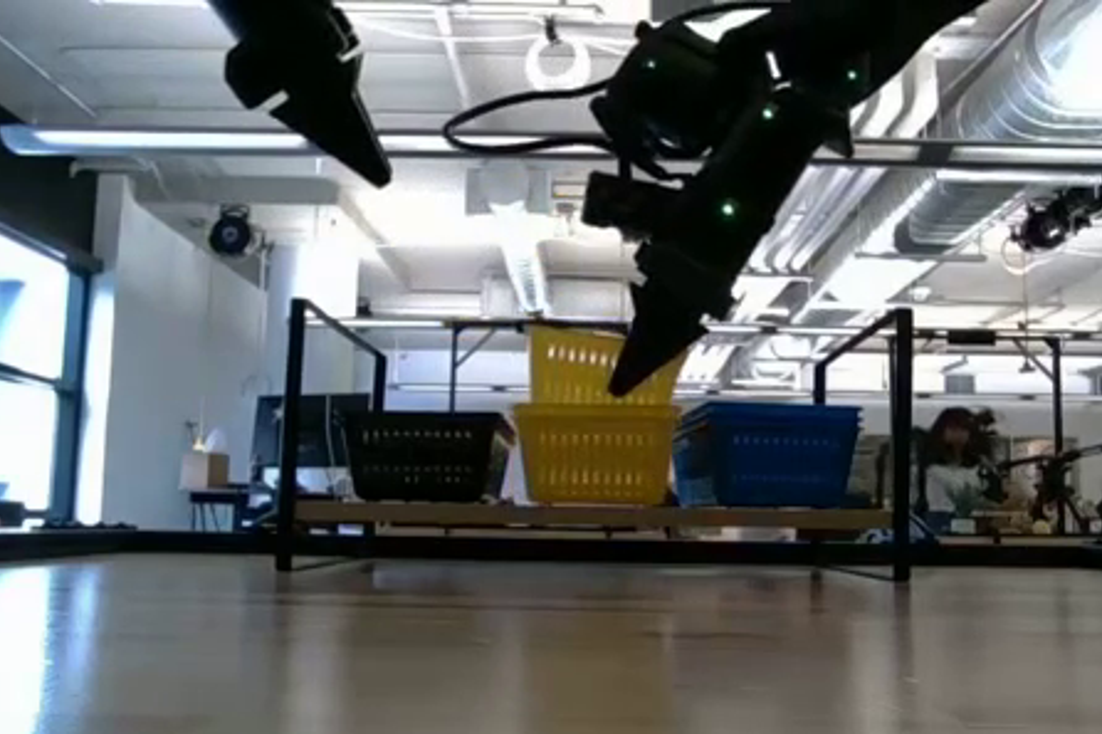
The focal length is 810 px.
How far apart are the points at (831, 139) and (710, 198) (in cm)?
8.0
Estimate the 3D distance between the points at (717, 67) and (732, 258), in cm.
11.7
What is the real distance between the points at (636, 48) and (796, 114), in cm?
11.4
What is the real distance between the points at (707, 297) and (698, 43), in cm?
19.5
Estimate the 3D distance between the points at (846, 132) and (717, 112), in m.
0.084
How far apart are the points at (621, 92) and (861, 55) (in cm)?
14.8
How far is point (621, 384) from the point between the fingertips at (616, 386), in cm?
0.7
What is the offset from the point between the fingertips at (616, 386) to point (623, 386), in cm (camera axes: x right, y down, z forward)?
0.5, 0.0, -0.6
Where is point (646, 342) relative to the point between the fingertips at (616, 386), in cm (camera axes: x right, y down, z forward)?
1.9, -2.8, -2.2
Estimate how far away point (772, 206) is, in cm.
50.1
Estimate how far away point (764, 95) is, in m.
0.490
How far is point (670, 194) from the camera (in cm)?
50.1
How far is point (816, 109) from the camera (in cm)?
47.9
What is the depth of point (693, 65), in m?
0.502
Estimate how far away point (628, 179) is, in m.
0.481
